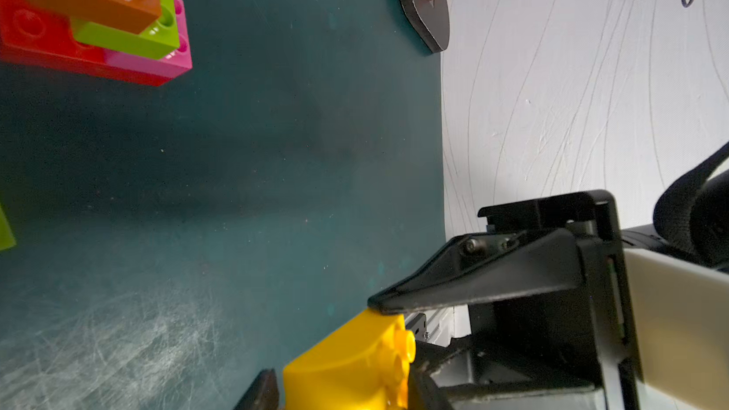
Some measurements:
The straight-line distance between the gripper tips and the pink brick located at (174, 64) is six inches.
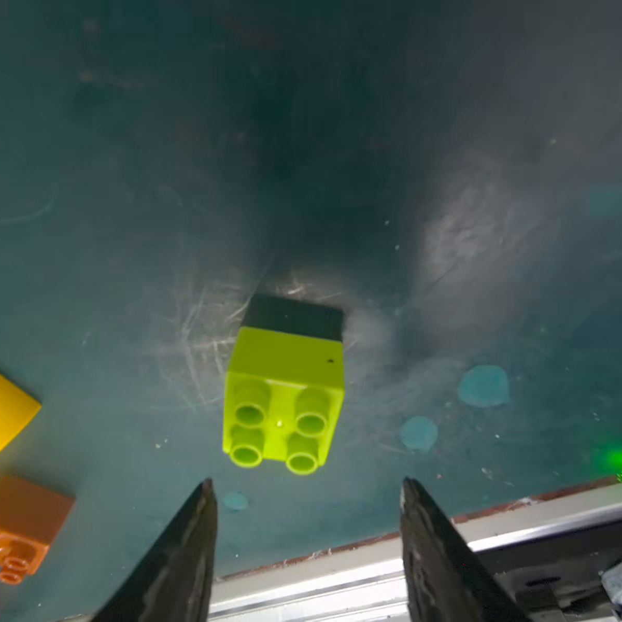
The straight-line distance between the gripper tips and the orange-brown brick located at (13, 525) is five inches.
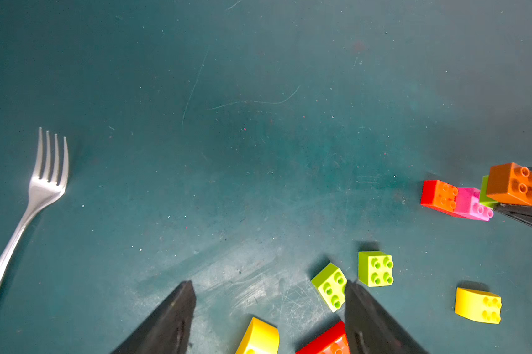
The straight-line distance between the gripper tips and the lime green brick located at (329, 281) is six inches.
